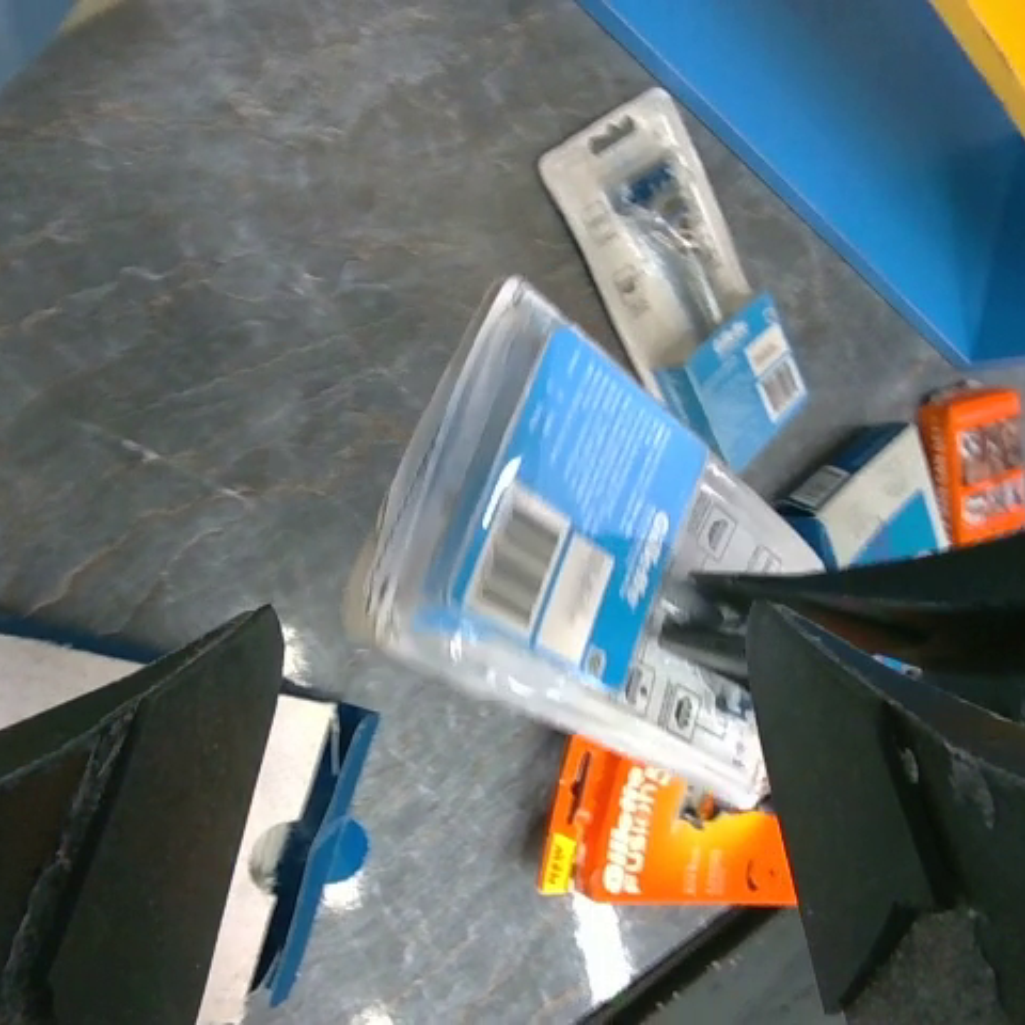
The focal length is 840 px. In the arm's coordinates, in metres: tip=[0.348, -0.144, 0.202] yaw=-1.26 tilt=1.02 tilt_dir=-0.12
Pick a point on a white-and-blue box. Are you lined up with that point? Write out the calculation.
White-and-blue box: at (737, 389)
Where the gripper would land, going straight down: (379, 598)
Gap right in the picture ~ 0.260 m
Gap up in the picture ~ 0.088 m
Picture right, in the arm's axes = (cos(yaw), sin(yaw)) = (cos(-1.26), sin(-1.26)) = (0.306, -0.952)
Picture up, in the arm's axes = (-sin(yaw), cos(yaw)) = (0.952, 0.306)
Move = gap right * picture right + gap up * picture up = 0.260 * (0.306, -0.952) + 0.088 * (0.952, 0.306) = (0.163, -0.221) m
Target = tip + move = (0.348, -0.144) + (0.163, -0.221) = (0.511, -0.365) m
Distance to move = sqrt(0.163**2 + (-0.221)**2) = 0.275 m
Lined up (within 0.02 m)? 0.275 >= 0.02, so no
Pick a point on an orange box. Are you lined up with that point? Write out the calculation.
Orange box: at (639, 838)
Where the gripper would land, going straight down: (379, 598)
Gap right in the picture ~ 0.195 m
Gap up in the picture ~ -0.136 m
Picture right, in the arm's axes = (cos(yaw), sin(yaw)) = (cos(-1.26), sin(-1.26)) = (0.306, -0.952)
Picture up, in the arm's axes = (-sin(yaw), cos(yaw)) = (0.952, 0.306)
Move = gap right * picture right + gap up * picture up = 0.195 * (0.306, -0.952) + (-0.136) * (0.952, 0.306) = (-0.070, -0.227) m
Target = tip + move = (0.348, -0.144) + (-0.070, -0.227) = (0.278, -0.371) m
Distance to move = sqrt((-0.070)**2 + (-0.227)**2) = 0.238 m
Lined up (within 0.02 m)? 0.238 >= 0.02, so no
